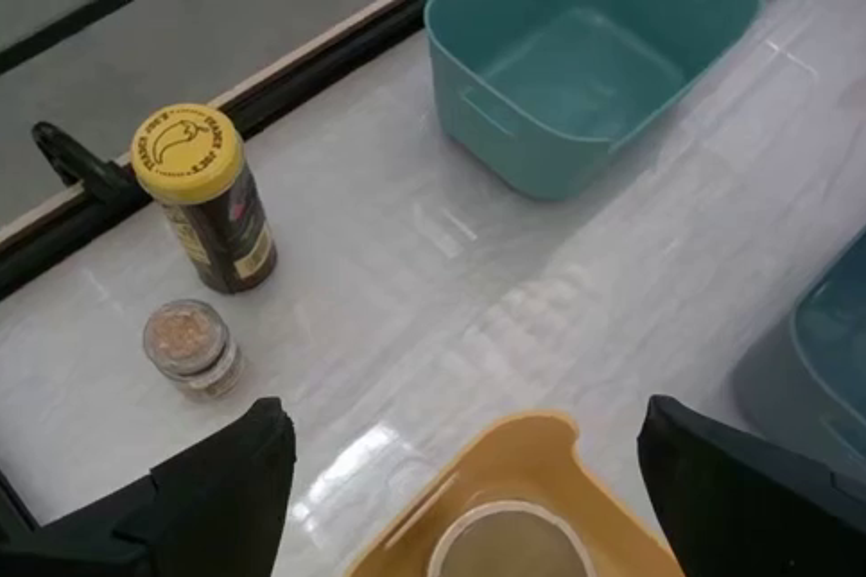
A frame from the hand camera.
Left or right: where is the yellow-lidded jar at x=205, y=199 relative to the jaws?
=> left
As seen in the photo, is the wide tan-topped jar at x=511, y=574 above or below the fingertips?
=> below
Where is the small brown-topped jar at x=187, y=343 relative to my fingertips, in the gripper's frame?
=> left: 121 mm, then down: 49 mm, then forward: 169 mm
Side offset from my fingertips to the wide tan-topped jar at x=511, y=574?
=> right: 24 mm
